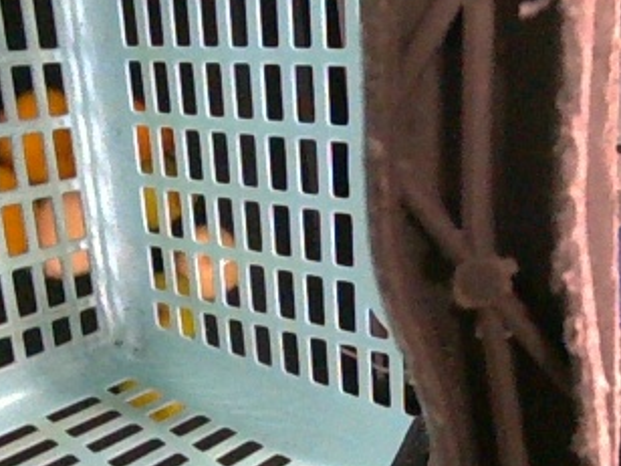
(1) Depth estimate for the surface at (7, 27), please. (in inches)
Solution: 13.1
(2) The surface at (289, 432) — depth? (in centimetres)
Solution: 33.4
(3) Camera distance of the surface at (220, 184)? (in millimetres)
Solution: 336
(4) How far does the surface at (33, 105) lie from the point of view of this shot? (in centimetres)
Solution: 34.6
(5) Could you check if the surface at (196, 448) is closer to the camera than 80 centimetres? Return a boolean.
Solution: True
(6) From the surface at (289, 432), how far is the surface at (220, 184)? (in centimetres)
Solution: 10.6
